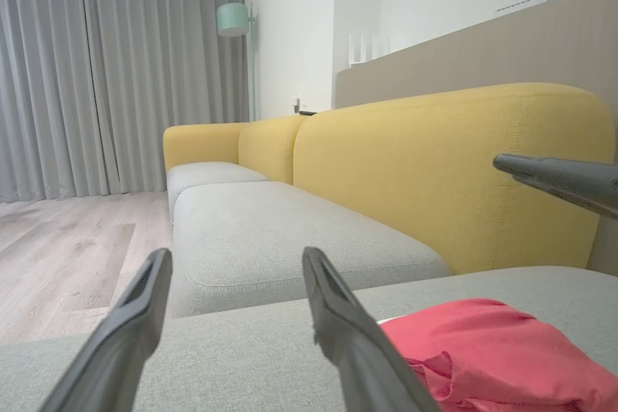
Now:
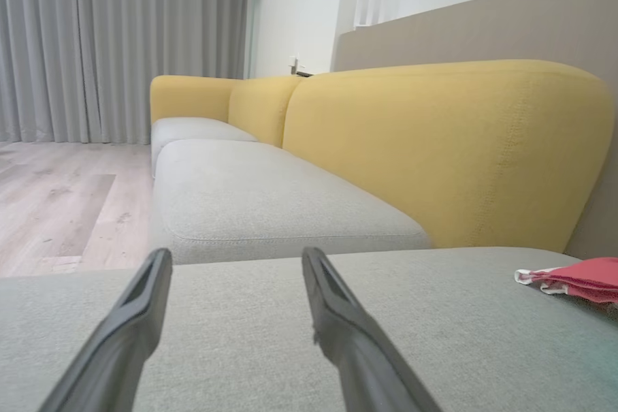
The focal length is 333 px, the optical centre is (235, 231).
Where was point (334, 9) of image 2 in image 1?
[329, 50]
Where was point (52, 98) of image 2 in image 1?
[73, 156]
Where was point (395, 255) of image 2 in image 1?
[410, 288]
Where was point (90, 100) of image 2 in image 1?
[108, 155]
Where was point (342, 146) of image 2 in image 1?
[351, 178]
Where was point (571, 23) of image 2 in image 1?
[557, 43]
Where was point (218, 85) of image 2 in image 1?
[226, 130]
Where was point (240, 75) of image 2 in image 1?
[246, 119]
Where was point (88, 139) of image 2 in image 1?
[107, 191]
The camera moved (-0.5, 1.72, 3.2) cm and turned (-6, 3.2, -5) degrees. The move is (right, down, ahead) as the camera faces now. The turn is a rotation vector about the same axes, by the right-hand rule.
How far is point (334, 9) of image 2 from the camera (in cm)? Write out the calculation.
In image 1: (329, 50)
Lens distortion: small
With the camera's turn undone = (329, 50) rotated by (6, -3.2, 5) degrees = (332, 14)
Shift in y = 14 − 9 = 5 px, too small to triangulate
Depth by eye ≈ 167.0 cm
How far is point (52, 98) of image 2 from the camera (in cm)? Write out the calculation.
In image 1: (73, 156)
Lens distortion: small
With the camera's turn undone = (73, 156) rotated by (6, -3.2, 5) degrees = (53, 100)
Shift in y = 100 − 98 = 2 px, too small to triangulate
Depth by eye ≈ 313.9 cm
